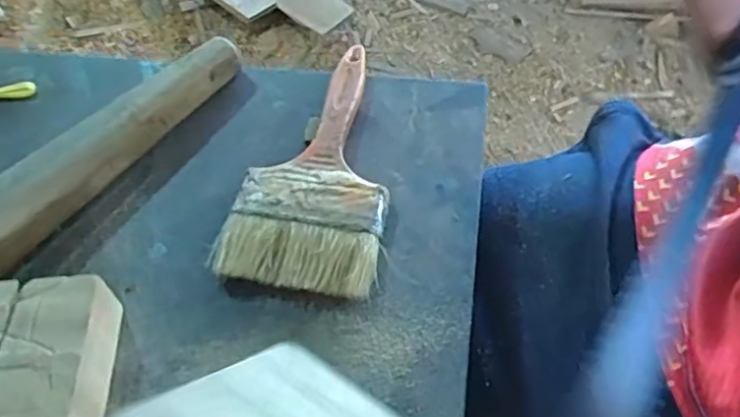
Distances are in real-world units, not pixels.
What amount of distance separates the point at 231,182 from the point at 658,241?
259mm

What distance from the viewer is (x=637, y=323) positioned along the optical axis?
0.350 m

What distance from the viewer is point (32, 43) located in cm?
162.4

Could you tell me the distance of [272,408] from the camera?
263 millimetres

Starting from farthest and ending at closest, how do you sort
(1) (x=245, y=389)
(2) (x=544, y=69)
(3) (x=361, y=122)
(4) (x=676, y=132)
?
(2) (x=544, y=69)
(4) (x=676, y=132)
(3) (x=361, y=122)
(1) (x=245, y=389)

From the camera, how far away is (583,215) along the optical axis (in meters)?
0.387

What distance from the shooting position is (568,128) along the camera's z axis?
4.539ft

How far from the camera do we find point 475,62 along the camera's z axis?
1.526 m

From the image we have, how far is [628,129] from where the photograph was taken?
0.423 metres

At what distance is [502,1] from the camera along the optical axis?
1.653 m

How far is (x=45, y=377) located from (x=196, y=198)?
5.29 inches

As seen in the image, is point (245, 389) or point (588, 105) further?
point (588, 105)

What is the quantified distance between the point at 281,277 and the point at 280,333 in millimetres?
30

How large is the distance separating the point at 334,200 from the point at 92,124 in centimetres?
15.7

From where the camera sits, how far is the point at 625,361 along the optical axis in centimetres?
34.5

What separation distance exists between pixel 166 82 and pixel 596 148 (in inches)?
11.42

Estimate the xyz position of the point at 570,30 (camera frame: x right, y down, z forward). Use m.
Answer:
(0.503, -0.446, 1.567)

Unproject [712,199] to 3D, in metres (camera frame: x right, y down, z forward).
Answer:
(0.191, -0.005, 0.348)

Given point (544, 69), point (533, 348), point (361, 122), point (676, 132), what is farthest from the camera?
point (544, 69)

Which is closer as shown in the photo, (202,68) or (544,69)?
(202,68)

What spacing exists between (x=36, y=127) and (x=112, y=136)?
0.103 metres

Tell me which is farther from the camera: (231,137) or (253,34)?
(253,34)

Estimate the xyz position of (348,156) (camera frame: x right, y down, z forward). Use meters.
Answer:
(-0.013, -0.033, 0.397)
